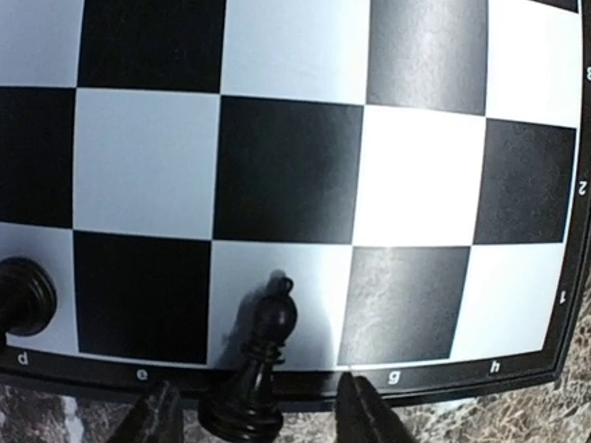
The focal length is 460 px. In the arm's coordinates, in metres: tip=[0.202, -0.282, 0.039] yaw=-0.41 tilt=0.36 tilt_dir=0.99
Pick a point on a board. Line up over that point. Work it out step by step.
Board: pixel (429, 175)
Spot straight below the gripper: (260, 400)
Error right in the image ~ 0.041 m
Error up in the image ~ 0.049 m
Image right, in the arm's axes = (cos(yaw), sin(yaw)) = (cos(-0.41), sin(-0.41)) = (0.917, -0.399)
Image up, in the arm's axes = (-sin(yaw), cos(yaw)) = (0.399, 0.917)
Move = error right * image right + error up * image up = 0.041 * (0.917, -0.399) + 0.049 * (0.399, 0.917) = (0.057, 0.029) m
Goal = tip + move = (0.202, -0.282) + (0.057, 0.029) = (0.259, -0.253) m
Length of the move = sqrt(0.057**2 + 0.029**2) = 0.064 m
Already lined up (within 0.02 m)? 0.064 >= 0.02, so no
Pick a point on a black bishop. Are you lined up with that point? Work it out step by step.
Black bishop: pixel (259, 368)
Spot straight below the gripper: (260, 400)
Error right in the image ~ 0.000 m
Error up in the image ~ 0.009 m
Image right, in the arm's axes = (cos(yaw), sin(yaw)) = (cos(-0.41), sin(-0.41)) = (0.917, -0.399)
Image up, in the arm's axes = (-sin(yaw), cos(yaw)) = (0.399, 0.917)
Move = error right * image right + error up * image up = 0.000 * (0.917, -0.399) + 0.009 * (0.399, 0.917) = (0.004, 0.008) m
Goal = tip + move = (0.202, -0.282) + (0.004, 0.008) = (0.206, -0.274) m
Length of the move = sqrt(0.004**2 + 0.008**2) = 0.009 m
Lined up (within 0.02 m)? 0.009 < 0.02, so yes
